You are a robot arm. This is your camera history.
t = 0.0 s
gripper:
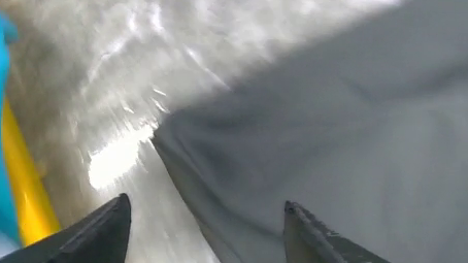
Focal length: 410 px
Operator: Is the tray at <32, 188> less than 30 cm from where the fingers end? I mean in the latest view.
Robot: Yes.
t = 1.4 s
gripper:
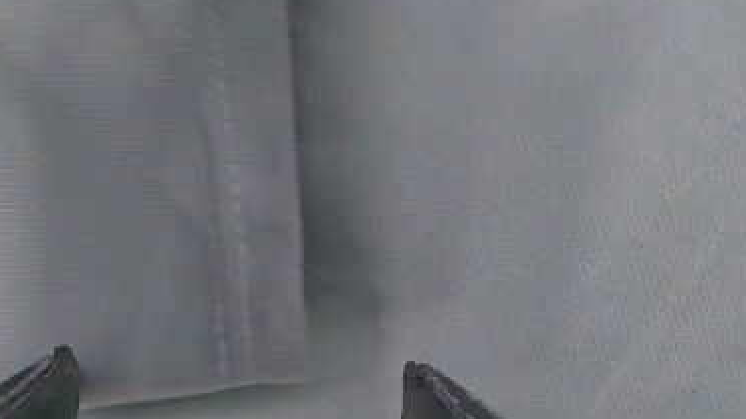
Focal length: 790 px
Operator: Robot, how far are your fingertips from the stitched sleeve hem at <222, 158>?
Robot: 4.3 cm.
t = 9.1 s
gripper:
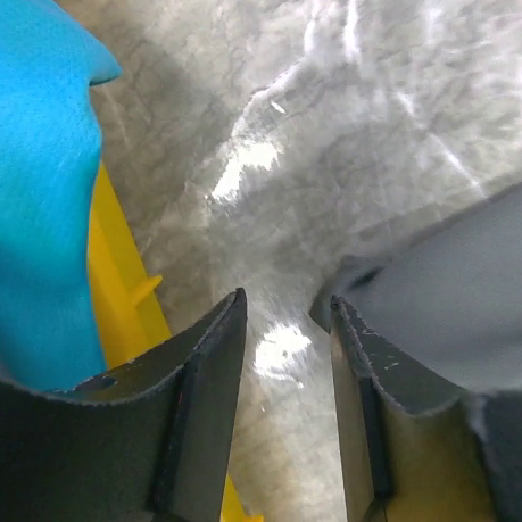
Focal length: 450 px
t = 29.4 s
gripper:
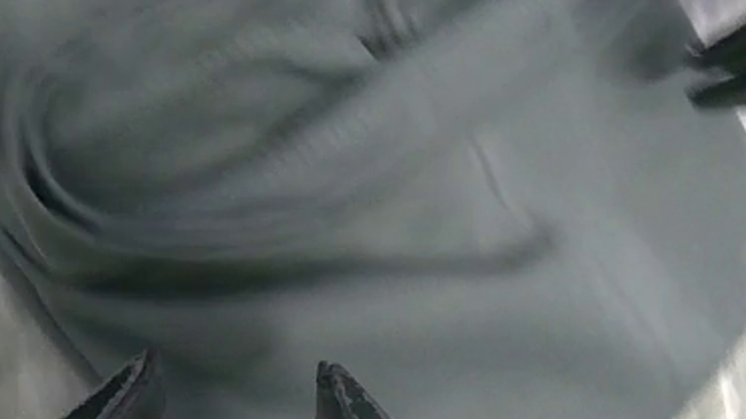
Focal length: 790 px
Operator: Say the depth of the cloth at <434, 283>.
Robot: 22.4 cm.
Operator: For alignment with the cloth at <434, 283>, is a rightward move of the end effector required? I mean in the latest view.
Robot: Yes.
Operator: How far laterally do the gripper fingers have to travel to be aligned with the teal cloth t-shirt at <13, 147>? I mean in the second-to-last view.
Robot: 4.7 cm left.
